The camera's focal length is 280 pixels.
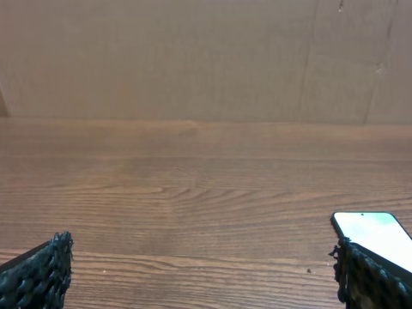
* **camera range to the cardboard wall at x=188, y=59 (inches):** 22
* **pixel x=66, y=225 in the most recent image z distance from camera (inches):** 13
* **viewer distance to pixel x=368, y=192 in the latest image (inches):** 15
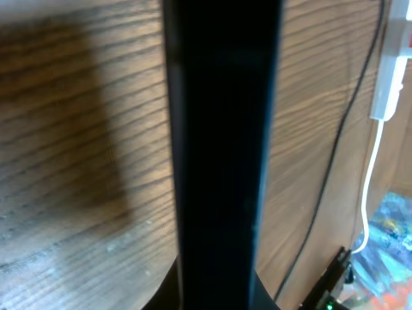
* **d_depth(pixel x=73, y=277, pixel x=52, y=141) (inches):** 1
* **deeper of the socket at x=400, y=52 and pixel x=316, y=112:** socket at x=400, y=52
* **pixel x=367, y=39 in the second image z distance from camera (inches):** 13
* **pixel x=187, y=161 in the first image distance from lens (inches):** 19
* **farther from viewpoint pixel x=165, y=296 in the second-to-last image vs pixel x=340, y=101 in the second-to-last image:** pixel x=340, y=101 in the second-to-last image
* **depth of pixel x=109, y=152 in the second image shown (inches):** 5
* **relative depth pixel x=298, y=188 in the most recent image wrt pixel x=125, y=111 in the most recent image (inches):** 7
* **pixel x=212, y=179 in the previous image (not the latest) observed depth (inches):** 17
